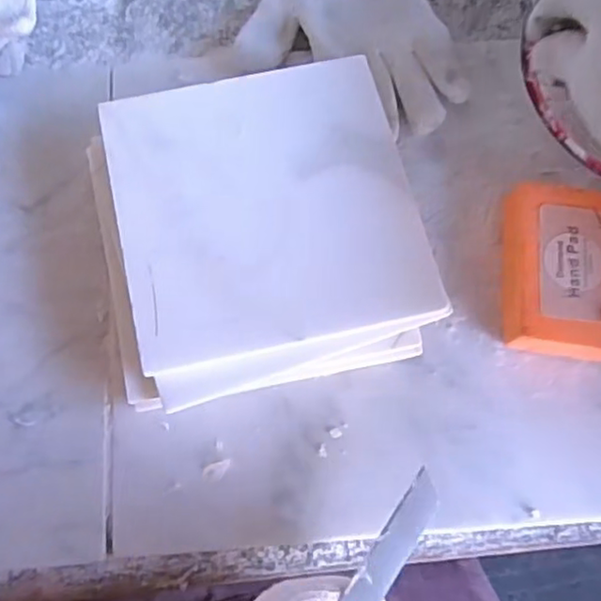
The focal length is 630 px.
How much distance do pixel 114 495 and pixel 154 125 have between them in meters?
0.20

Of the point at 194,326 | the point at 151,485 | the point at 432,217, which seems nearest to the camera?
the point at 194,326

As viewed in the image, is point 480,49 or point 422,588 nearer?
point 480,49

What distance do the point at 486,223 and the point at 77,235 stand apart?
0.821ft

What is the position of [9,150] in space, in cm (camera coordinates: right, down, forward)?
(-18.5, -9.5, 38.6)

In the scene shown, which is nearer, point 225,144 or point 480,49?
point 225,144

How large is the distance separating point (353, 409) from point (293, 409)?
0.109 ft

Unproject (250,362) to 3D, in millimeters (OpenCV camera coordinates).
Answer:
(-24, 29, 305)

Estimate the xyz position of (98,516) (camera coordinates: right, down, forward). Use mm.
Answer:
(-107, 114, 335)

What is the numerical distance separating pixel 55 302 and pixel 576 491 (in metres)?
0.31

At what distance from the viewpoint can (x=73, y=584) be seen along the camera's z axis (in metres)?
0.34

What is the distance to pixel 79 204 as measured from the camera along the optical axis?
0.38m

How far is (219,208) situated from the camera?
0.32 meters

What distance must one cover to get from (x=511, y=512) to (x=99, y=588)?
0.729 feet

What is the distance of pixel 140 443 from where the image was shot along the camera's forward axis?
1.131 feet

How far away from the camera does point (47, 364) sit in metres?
0.35

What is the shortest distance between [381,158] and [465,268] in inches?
3.66

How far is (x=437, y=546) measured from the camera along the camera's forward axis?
0.36 meters

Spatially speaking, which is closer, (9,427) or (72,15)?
(9,427)

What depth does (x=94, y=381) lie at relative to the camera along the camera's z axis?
1.154ft

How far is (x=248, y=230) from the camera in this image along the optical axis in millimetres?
319

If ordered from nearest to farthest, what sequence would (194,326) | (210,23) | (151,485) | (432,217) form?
1. (194,326)
2. (151,485)
3. (432,217)
4. (210,23)

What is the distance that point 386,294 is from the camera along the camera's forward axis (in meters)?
0.32
